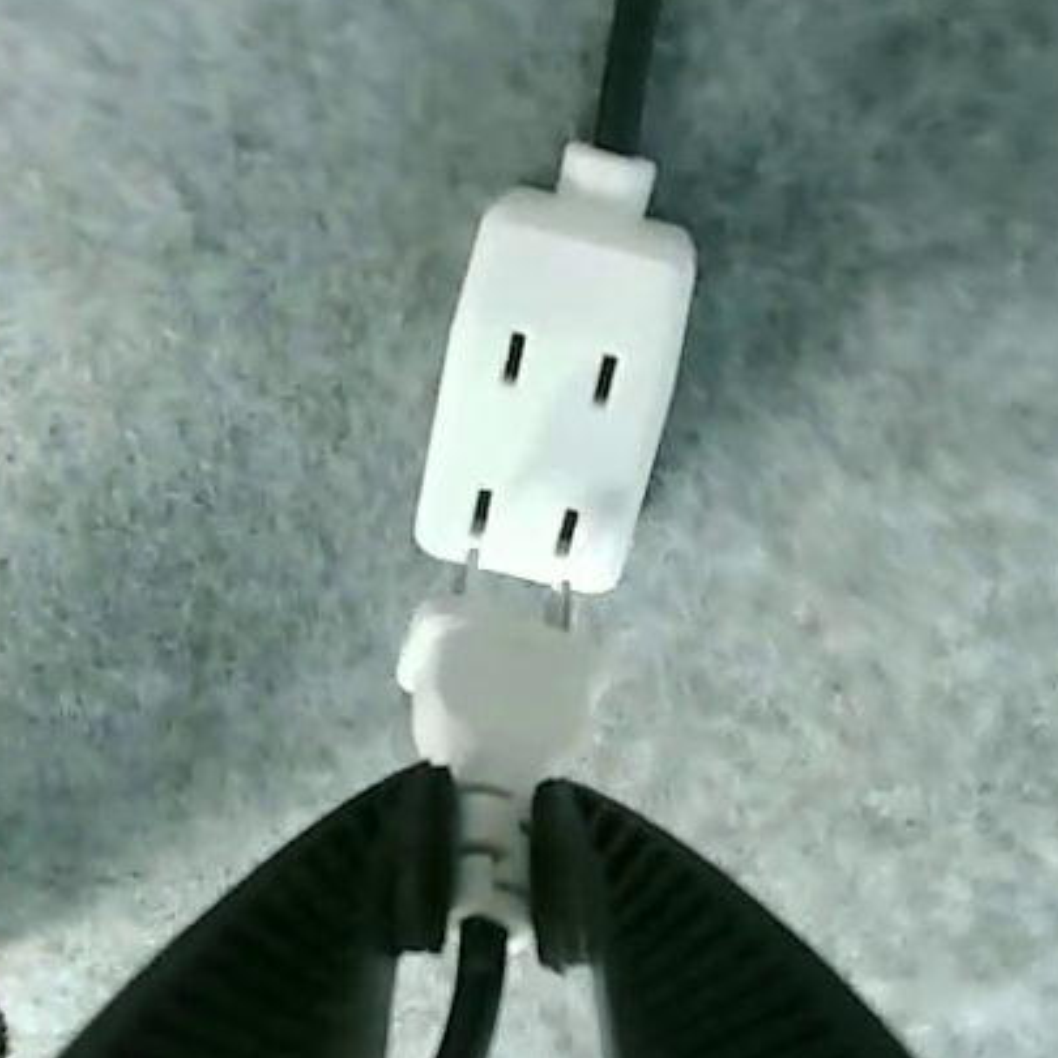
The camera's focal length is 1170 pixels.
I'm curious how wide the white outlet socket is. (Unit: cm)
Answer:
2.9 cm.
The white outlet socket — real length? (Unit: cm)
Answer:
5.5 cm.
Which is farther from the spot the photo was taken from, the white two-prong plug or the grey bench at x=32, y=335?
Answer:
The grey bench.
